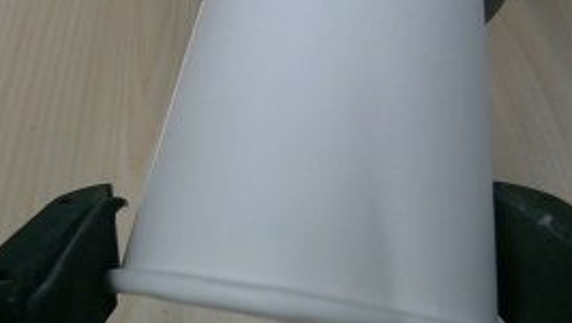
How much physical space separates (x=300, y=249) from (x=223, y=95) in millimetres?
30

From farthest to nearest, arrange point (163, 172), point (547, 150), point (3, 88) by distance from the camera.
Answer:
1. point (3, 88)
2. point (547, 150)
3. point (163, 172)

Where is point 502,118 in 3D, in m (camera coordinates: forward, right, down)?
(0.192, 0.087, -0.017)

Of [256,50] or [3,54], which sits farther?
[3,54]

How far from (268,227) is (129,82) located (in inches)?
8.20

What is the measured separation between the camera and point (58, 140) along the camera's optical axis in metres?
0.24

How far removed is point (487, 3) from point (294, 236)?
77mm

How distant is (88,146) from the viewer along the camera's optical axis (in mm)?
235

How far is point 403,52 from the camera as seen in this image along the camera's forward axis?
7.9cm

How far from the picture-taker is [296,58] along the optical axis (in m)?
0.08

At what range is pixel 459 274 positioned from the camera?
73 millimetres

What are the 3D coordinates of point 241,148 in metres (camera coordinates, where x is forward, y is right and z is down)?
(0.075, -0.007, -0.002)

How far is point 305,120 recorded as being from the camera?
74 mm

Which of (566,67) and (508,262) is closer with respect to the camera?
(508,262)

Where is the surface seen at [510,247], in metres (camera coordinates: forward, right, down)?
(0.087, 0.041, 0.016)

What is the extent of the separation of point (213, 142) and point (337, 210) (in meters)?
0.02

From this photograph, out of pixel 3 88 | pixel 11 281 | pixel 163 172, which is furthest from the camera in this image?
pixel 3 88

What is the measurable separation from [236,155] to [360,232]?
0.02 metres

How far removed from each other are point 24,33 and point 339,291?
312mm

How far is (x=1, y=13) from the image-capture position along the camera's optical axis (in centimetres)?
31.8

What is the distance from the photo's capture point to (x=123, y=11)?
0.29 m

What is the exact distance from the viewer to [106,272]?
0.08 m

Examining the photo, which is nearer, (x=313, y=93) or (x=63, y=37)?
(x=313, y=93)
